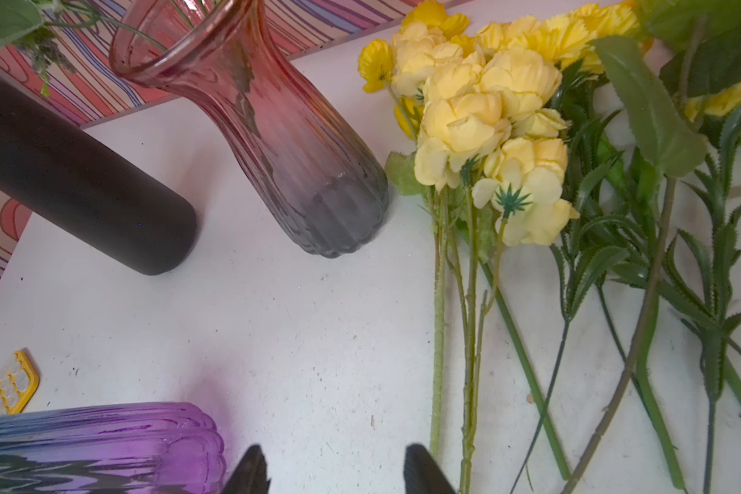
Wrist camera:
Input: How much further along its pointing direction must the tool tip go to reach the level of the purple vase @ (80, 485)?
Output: 8.0 centimeters
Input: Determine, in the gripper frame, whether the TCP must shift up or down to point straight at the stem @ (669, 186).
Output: up
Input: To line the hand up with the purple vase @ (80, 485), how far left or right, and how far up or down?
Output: 15.5 centimeters to the left, 13.2 centimeters down
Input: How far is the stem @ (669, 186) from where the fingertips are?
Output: 24.8 centimeters
